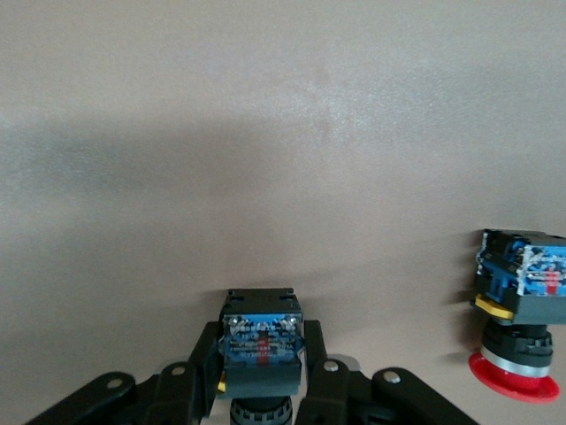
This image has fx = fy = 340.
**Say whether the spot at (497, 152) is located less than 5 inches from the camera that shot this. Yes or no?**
no

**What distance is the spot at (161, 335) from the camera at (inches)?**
6.7 inches

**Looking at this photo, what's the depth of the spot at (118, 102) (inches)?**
5.7 inches

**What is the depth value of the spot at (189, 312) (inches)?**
6.6 inches

